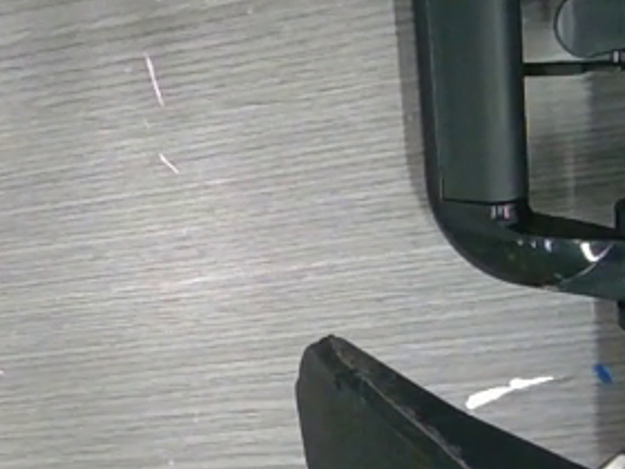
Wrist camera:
is the spot at 371,97 closer than 0.4 m to the camera
Answer in JSON. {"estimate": true}
is the spot at 202,240 closer than 0.38 m to the camera
Answer in JSON. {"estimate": true}
is the spot at 396,331 closer than 0.1 m to the camera
Answer in JSON. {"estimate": false}
is the spot at 492,266 closer than 0.52 m to the camera
Answer in JSON. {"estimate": true}
